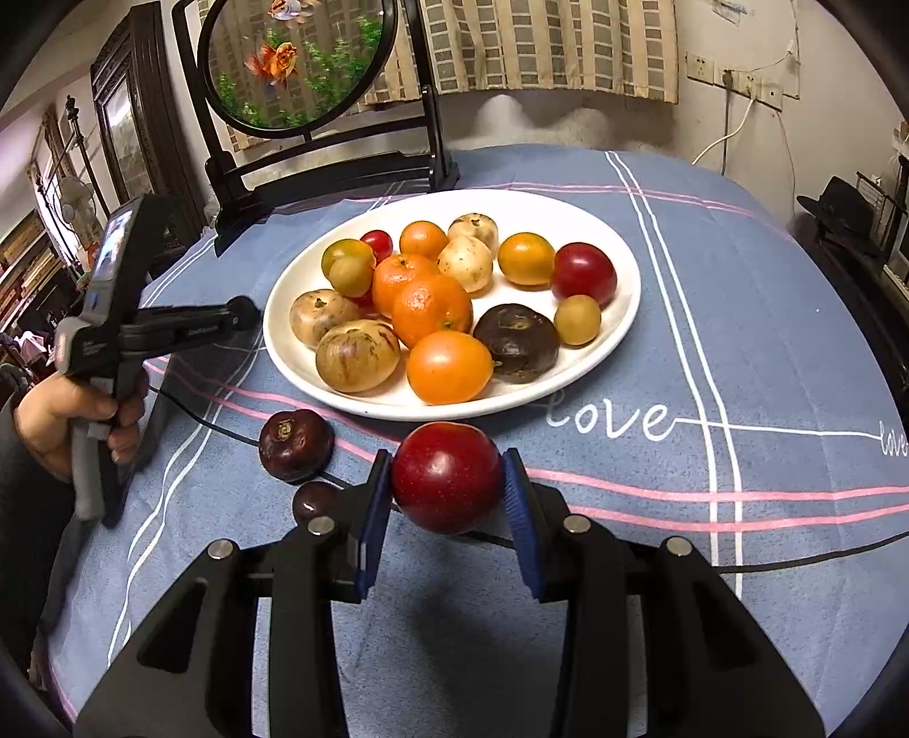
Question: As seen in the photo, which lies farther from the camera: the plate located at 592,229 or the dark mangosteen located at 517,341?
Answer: the plate

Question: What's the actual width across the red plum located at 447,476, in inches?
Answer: 1.4 inches

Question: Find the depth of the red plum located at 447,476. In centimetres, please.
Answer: 10.0 centimetres

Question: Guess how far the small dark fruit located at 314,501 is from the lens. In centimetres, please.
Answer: 13.0 centimetres

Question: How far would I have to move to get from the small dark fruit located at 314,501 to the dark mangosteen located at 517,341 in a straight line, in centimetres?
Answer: 11.8 centimetres

